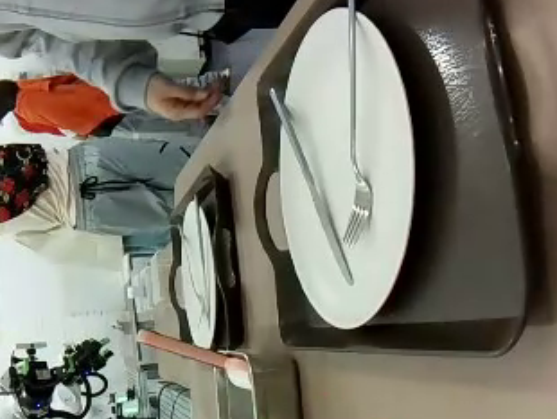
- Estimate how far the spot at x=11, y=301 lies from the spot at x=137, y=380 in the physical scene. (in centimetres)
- 100.0 cm.
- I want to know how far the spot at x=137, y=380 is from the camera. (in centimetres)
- 411.2 cm.
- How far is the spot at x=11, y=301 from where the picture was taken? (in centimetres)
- 405.2 cm.
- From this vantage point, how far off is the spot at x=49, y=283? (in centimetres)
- 417.4 cm.
